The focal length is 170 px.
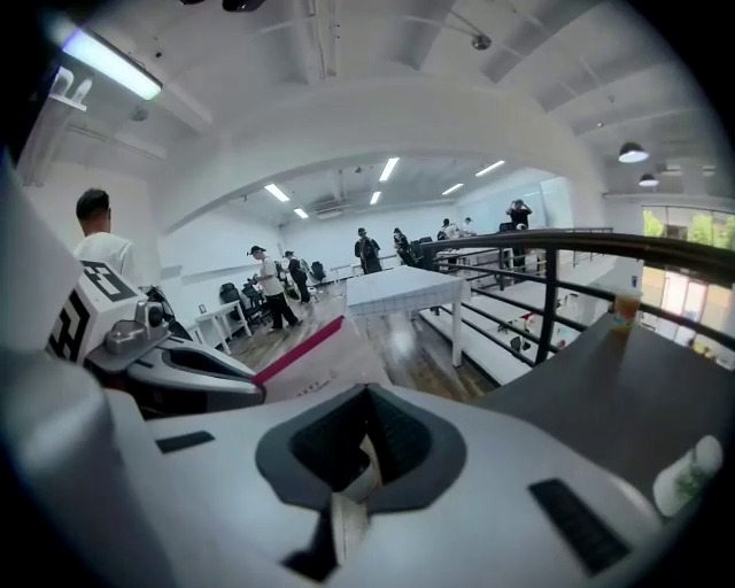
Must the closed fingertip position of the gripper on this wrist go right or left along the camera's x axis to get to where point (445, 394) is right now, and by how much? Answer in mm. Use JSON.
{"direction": "right", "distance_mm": 547}

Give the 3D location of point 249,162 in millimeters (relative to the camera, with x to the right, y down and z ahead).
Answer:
(-1378, -1568, 1455)

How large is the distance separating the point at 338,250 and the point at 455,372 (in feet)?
19.050

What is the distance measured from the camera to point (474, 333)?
155.5 cm

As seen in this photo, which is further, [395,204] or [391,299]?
[395,204]

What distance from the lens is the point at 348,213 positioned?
5.899 meters

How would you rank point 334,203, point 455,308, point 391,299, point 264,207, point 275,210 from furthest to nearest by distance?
point 334,203
point 275,210
point 264,207
point 455,308
point 391,299

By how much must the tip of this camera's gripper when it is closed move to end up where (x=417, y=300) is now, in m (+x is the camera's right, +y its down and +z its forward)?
(0.313, -0.043, 0.986)

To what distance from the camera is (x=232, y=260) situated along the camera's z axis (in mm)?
3374

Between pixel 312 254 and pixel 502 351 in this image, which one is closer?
pixel 502 351

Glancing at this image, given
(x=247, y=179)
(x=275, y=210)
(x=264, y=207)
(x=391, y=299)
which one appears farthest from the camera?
(x=275, y=210)

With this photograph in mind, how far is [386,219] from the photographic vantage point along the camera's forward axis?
6023mm

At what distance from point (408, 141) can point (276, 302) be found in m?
3.205

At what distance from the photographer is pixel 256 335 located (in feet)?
9.780

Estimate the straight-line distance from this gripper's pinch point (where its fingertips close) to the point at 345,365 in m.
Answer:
0.051

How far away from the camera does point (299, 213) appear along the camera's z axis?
4.935 meters

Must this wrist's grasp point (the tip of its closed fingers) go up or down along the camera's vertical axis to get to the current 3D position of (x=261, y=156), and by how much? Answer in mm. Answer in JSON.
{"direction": "up", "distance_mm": 1671}

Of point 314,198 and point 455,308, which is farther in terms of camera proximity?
point 314,198

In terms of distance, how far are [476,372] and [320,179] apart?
5.427 m

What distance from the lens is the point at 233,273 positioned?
11.153ft

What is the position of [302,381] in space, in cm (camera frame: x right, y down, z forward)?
(-5.9, 7.3, 13.8)

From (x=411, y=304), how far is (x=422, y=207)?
6209 mm

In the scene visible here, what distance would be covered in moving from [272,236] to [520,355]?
701.9cm

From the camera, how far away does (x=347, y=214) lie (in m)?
5.903

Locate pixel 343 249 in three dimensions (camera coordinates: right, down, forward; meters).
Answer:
(-0.952, -1.811, 6.245)

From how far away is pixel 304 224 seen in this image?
5.870m

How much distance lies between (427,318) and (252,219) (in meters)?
5.339
